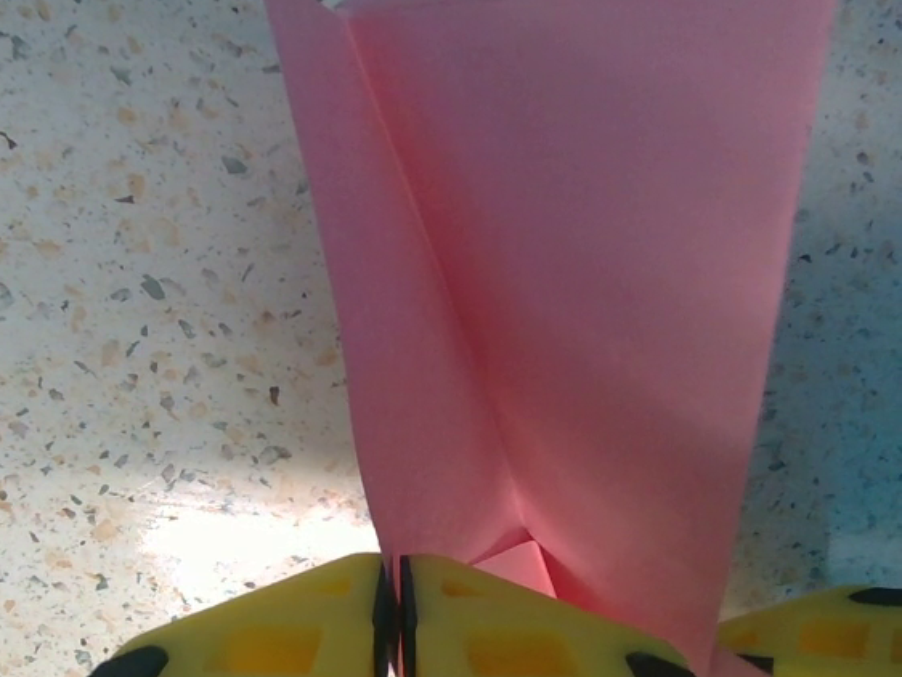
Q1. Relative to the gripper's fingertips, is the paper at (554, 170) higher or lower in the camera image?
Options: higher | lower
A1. higher

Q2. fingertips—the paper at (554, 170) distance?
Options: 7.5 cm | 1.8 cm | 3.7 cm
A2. 7.5 cm

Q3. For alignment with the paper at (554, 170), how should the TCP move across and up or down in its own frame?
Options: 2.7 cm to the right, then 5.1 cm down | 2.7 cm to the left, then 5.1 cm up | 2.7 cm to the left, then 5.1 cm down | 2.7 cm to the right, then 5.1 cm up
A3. 2.7 cm to the right, then 5.1 cm up

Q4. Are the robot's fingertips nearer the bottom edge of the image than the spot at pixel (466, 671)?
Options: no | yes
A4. no

